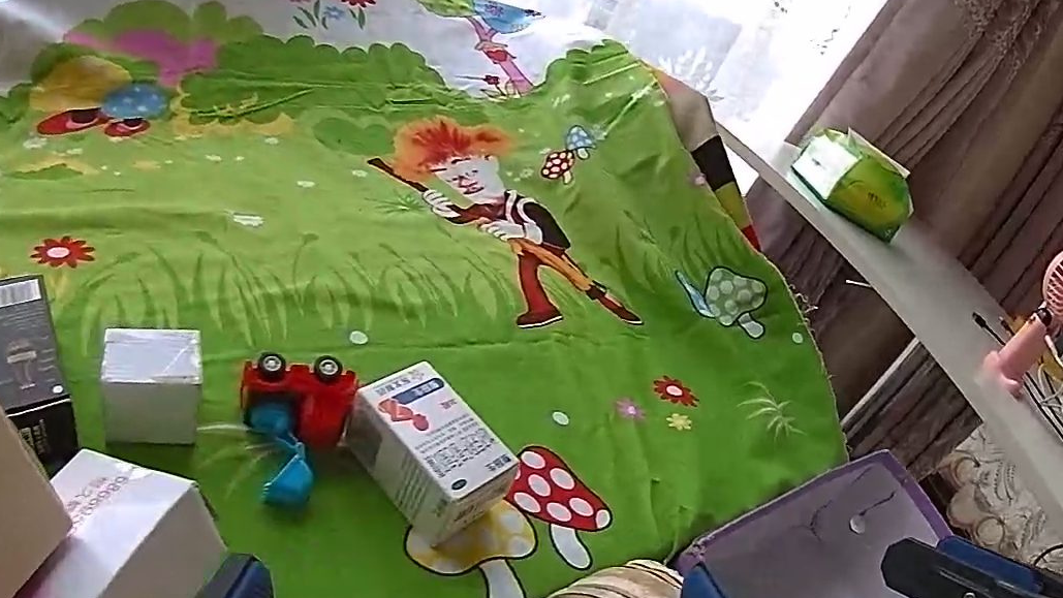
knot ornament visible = No.
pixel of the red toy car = x=300, y=395
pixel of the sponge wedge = Not in view.
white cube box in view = Yes.
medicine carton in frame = Yes.
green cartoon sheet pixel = x=331, y=255
